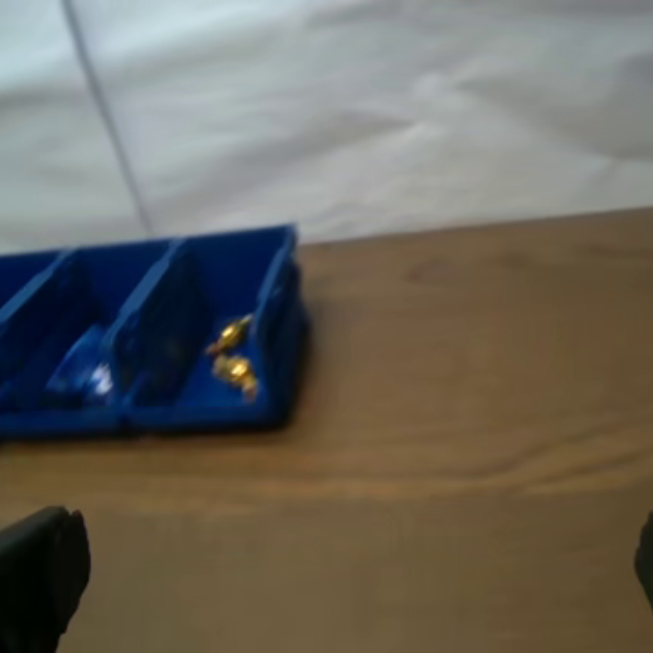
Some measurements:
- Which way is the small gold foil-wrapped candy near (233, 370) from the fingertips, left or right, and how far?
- Probably 0.107m to the left.
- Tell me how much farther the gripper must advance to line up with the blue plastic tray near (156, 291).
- About 0.310m, forward only.
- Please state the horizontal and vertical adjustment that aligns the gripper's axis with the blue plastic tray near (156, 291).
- Move 0.157m to the left and 0.101m down.
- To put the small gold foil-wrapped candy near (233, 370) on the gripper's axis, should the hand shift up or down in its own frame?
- Move down.
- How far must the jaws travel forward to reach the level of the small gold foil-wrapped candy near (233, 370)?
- 0.301m in the pointing direction.
